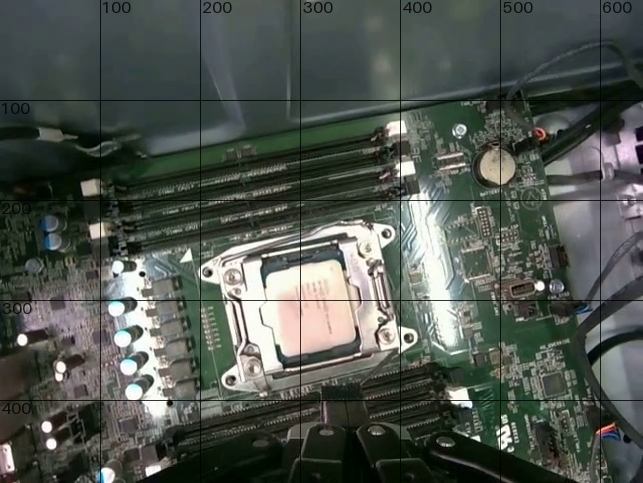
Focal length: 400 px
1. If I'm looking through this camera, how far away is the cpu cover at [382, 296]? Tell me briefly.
About 203 millimetres from the camera.
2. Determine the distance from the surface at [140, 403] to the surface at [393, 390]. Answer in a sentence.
It's about 128 millimetres.
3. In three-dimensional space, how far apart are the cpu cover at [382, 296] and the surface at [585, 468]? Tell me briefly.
Roughly 150 millimetres.
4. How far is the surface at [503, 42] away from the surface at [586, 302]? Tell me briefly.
~127 millimetres
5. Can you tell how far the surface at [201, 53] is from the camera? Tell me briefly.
Estimated at 125 millimetres.
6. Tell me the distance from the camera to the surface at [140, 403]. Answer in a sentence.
The depth is 197 millimetres.
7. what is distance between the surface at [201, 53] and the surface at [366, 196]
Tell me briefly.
Straight line: 108 millimetres.
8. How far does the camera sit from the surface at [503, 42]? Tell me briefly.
Somewhere near 162 millimetres.
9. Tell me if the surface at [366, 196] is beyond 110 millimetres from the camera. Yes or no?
Yes
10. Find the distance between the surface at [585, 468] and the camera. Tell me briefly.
Looks like 216 millimetres.
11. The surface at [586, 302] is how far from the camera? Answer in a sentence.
It's about 193 millimetres away.
